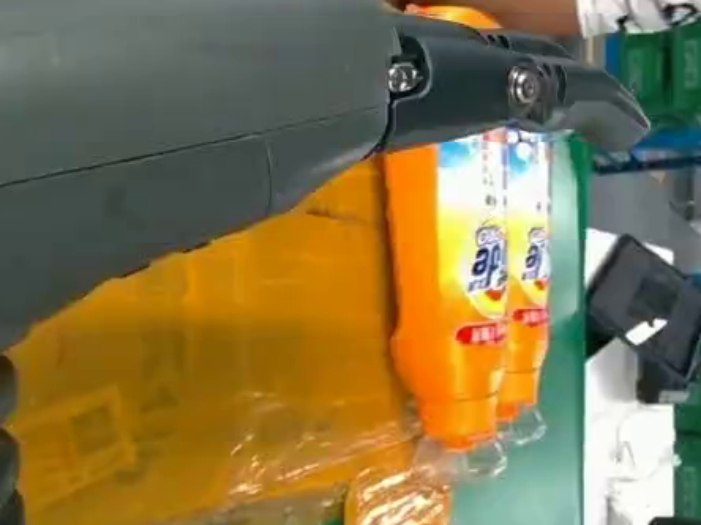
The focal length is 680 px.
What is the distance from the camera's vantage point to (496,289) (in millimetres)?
449

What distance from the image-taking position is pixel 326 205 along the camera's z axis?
42.9 centimetres

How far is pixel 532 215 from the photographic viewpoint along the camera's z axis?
0.502 m

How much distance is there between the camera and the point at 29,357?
0.946ft

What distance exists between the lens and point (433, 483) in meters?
0.519

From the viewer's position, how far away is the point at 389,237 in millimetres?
480

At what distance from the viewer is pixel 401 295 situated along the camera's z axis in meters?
0.453
